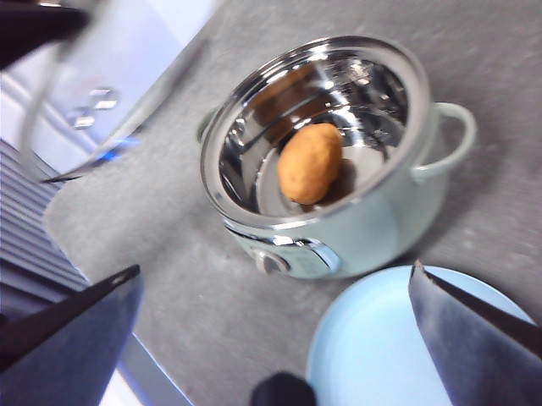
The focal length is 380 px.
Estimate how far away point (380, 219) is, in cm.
32.4
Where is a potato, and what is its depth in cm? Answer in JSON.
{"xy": [309, 163], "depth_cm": 38.6}
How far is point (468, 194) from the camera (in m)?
0.402
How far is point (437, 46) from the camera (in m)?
0.526
